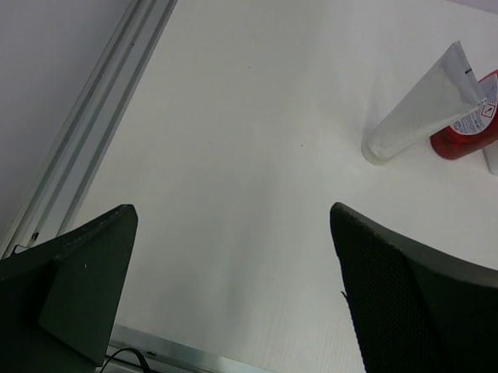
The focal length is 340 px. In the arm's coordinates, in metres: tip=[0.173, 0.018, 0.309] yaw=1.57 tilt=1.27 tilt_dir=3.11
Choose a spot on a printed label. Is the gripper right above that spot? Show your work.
Printed label: at (477, 121)
Where the gripper would land: (209, 275)
Error right in the image ≈ 0.349 m
Error up in the image ≈ 0.190 m
Image right, in the arm's axes = (cos(yaw), sin(yaw)) = (cos(1.57), sin(1.57)) = (0.001, 1.000)
Image up, in the arm's axes = (-sin(yaw), cos(yaw)) = (-1.000, 0.001)
Move = error right · image right + error up · image up = 0.349 · (0.001, 1.000) + 0.190 · (-1.000, 0.001) = (-0.190, 0.349) m
New position = tip + move = (0.173, 0.018) + (-0.190, 0.349) = (-0.017, 0.367) m
Length of the move = √((-0.190)² + 0.349²) = 0.397 m
Lined up (within 0.02 m)? 0.397 ≥ 0.02, so no
